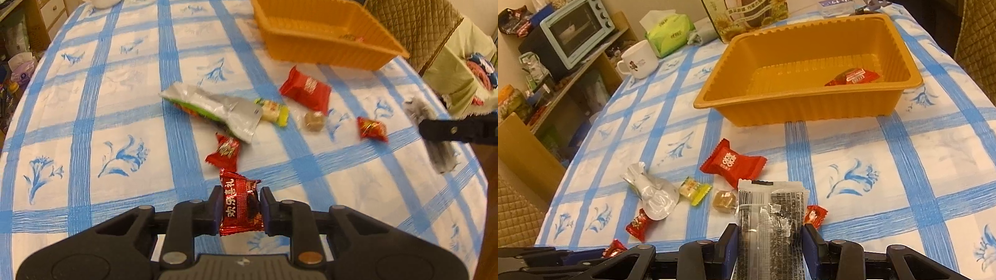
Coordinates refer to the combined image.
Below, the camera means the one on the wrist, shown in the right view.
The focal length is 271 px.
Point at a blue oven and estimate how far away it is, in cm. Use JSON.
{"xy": [576, 27], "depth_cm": 96.6}
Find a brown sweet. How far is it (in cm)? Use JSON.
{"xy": [725, 200], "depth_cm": 28.6}
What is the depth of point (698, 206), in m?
0.306
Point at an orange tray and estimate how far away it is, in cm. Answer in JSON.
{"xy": [897, 41], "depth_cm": 30.6}
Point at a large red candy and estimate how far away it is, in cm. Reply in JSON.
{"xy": [731, 162], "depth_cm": 30.1}
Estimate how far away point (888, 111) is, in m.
0.308
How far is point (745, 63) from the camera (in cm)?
44.8
